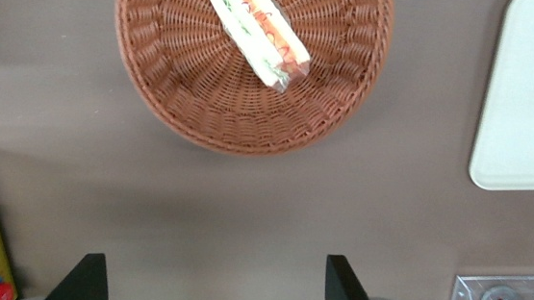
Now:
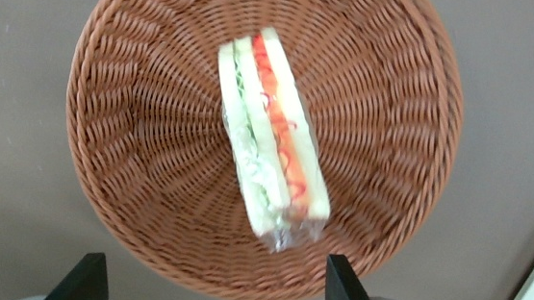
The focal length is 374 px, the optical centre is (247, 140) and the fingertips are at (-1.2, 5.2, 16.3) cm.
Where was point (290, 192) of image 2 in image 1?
[281, 54]
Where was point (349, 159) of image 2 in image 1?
[325, 27]
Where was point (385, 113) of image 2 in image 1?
out of view
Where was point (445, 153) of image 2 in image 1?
out of view
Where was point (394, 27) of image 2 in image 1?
out of view
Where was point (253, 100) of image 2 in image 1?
[239, 9]
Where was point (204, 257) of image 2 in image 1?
[253, 133]
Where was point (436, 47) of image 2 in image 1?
out of view
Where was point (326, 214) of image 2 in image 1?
[308, 59]
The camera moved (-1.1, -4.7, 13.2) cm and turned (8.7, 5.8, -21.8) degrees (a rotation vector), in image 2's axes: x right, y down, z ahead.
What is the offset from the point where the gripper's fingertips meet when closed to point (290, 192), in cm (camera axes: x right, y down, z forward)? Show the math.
Match in image 1: (281, 54)
Lens distortion: small
Without the rotation = (281, 54) rotated by (-8.7, -5.8, 21.8) degrees = (262, 122)
Shift in y = 122 − 192 = -70 px
Pixels from centre = 122 − 140 = -18 px
Depth = (focal length × move down − pixels from centre × move ahead) / shift = (374 × (-4.7) − (-18) × 13.2) / (-70) = (-1757.8 − (-237.6)) / (-70) = -1520.2 / (-70) = 21.7 cm
Right of the camera = (x − centre x) × depth / focal length = (290 − 247) × 21.7 / 374 = 2.5 cm
Down from the camera = (y − centre y) × depth / focal length = (192 − 140) × 21.7 / 374 = 3.0 cm
Offset = (right, down, depth) − fingertips = (2.5, 3.0, 21.7) − (-1.2, 5.2, 16.3) = (3.7, -2.2, 5.4) cm
Would closing now pinch that exact spot? no
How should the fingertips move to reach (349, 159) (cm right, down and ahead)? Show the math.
Match in image 1: (325, 27)
Lens distortion: small
Without the rotation = (325, 27) rotated by (-8.7, -5.8, 21.8) degrees = (310, 115)
Shift in y = 115 − 159 = -44 px
Pixels from centre = 115 − 140 = -25 px
Depth = (focal length × move down − pixels from centre × move ahead) / shift = (374 × (-4.7) − (-25) × 13.2) / (-44) = (-1757.8 − (-330)) / (-44) = -1427.8 / (-44) = 32.4 cm
Right of the camera = (x − centre x) × depth / focal length = (349 − 247) × 32.4 / 374 = 8.8 cm
Down from the camera = (y − centre y) × depth / focal length = (159 − 140) × 32.4 / 374 = 1.6 cm
Offset = (right, down, depth) − fingertips = (8.8, 1.6, 32.4) − (-1.2, 5.2, 16.3) = (10.0, -3.6, 16.1) cm
Would closing now pinch that exact spot? no
